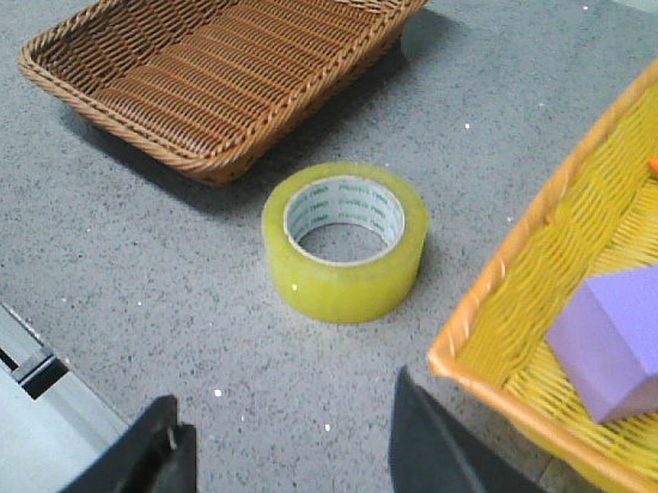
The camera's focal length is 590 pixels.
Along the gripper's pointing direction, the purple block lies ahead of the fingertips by 0.178 m.
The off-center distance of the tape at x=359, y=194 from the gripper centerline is 0.055 m to the right.
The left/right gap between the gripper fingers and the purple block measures 0.165 m to the right.
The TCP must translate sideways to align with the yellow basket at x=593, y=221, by 0.212 m to the right.
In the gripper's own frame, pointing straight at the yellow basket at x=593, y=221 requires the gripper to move down.
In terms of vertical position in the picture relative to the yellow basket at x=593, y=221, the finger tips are further down.
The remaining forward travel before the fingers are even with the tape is 0.327 m.
